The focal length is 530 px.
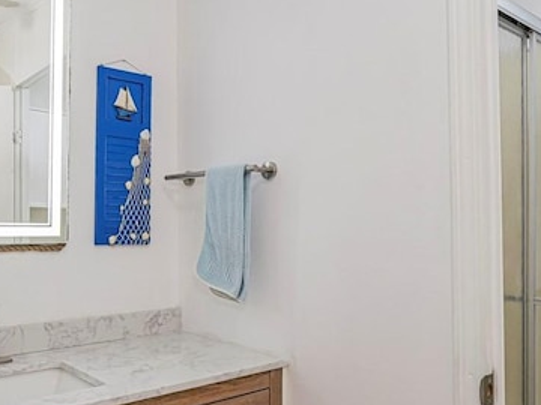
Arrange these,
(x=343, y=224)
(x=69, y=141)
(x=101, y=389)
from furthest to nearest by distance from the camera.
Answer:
(x=69, y=141), (x=343, y=224), (x=101, y=389)

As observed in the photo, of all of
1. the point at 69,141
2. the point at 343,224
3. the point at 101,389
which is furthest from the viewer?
the point at 69,141

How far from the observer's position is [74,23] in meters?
1.61

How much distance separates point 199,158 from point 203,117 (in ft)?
0.45

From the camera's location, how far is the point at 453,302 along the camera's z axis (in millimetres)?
1146

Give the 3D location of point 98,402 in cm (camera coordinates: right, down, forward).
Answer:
(-35, 41, 103)

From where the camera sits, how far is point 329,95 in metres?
1.39

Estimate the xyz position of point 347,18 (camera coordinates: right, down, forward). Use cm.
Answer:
(18, -45, 137)

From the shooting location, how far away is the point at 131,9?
178 centimetres

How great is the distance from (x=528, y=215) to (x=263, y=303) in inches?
32.2

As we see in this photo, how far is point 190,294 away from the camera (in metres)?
1.79

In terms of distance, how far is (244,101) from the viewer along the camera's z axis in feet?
5.33

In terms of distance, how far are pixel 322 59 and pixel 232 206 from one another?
1.50 feet

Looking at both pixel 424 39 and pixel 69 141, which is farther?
pixel 69 141

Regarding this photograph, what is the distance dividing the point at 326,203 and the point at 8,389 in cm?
96

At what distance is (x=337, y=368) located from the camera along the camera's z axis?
134 cm

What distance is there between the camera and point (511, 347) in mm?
1598

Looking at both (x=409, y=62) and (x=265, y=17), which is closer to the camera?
(x=409, y=62)

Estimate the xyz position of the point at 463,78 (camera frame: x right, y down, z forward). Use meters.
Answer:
(0.39, -0.25, 1.16)

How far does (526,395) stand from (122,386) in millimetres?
1209

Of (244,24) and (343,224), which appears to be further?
(244,24)

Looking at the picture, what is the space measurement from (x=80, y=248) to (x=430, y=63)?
1106 millimetres

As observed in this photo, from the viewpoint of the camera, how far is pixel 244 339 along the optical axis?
1.58m
